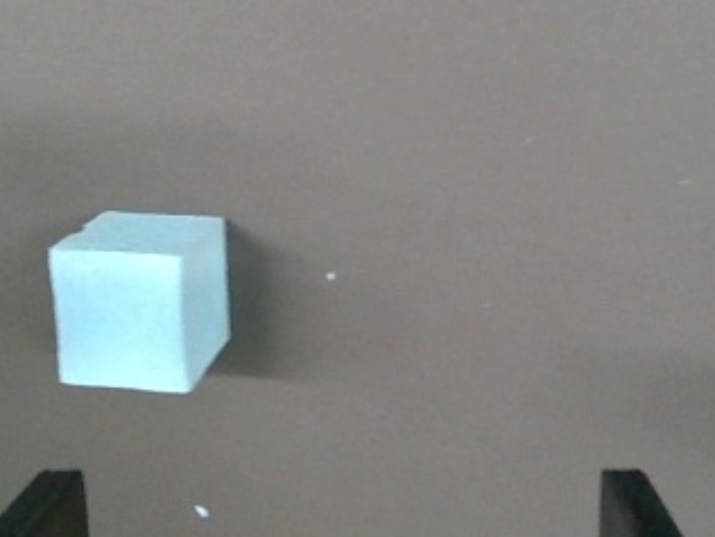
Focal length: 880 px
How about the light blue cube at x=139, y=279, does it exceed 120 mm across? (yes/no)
No
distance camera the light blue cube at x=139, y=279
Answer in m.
The light blue cube at x=139, y=279 sits about 0.363 m away.
